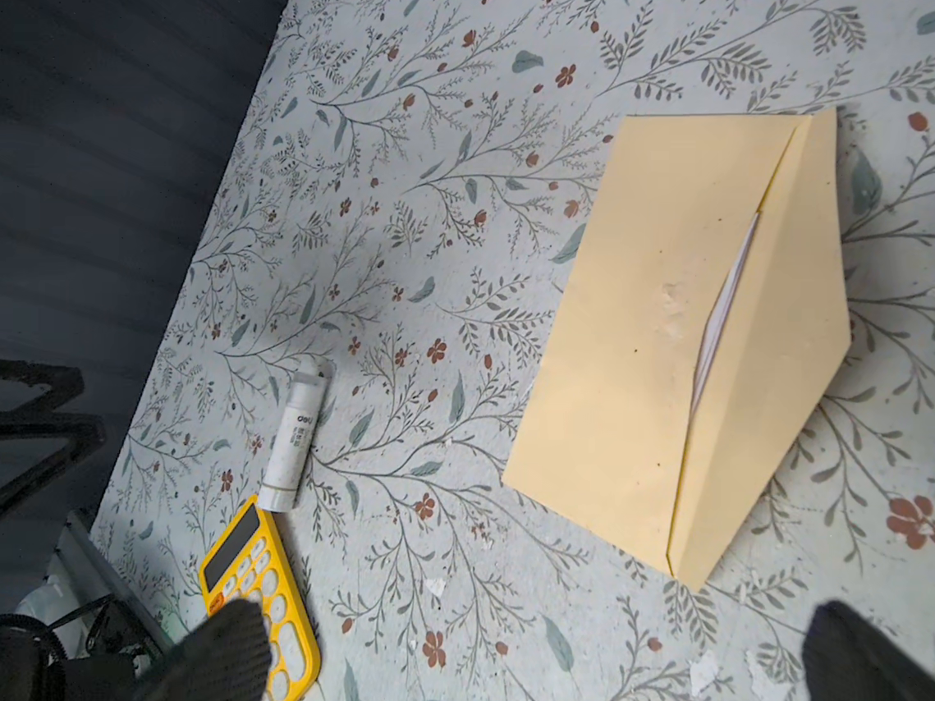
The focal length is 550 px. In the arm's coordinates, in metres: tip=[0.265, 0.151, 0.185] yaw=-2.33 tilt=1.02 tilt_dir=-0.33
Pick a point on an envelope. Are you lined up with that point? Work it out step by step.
Envelope: pixel (649, 462)
Going straight down, the gripper lands at: (769, 596)
Error right in the image ≈ -0.046 m
Error up in the image ≈ 0.056 m
Image right, in the arm's axes = (cos(yaw), sin(yaw)) = (cos(-2.33), sin(-2.33)) = (-0.688, -0.725)
Image up, in the arm's axes = (-sin(yaw), cos(yaw)) = (0.725, -0.688)
Move = error right * image right + error up * image up = -0.046 * (-0.688, -0.725) + 0.056 * (0.725, -0.688) = (0.072, -0.005) m
Target = tip + move = (0.265, 0.151) + (0.072, -0.005) = (0.337, 0.146) m
Distance to move = sqrt(0.072^2 + (-0.005)^2) = 0.072 m
Lined up (within 0.02 m)? 0.072 >= 0.02, so no
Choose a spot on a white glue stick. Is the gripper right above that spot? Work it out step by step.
White glue stick: pixel (299, 418)
Going straight down, the gripper lands at: (769, 596)
Error right in the image ≈ -0.317 m
Error up in the image ≈ 0.113 m
Image right, in the arm's axes = (cos(yaw), sin(yaw)) = (cos(-2.33), sin(-2.33)) = (-0.688, -0.725)
Image up, in the arm's axes = (-sin(yaw), cos(yaw)) = (0.725, -0.688)
Move = error right * image right + error up * image up = -0.317 * (-0.688, -0.725) + 0.113 * (0.725, -0.688) = (0.300, 0.152) m
Target = tip + move = (0.265, 0.151) + (0.300, 0.152) = (0.565, 0.303) m
Distance to move = sqrt(0.300^2 + 0.152^2) = 0.336 m
Lined up (within 0.02 m)? 0.336 >= 0.02, so no
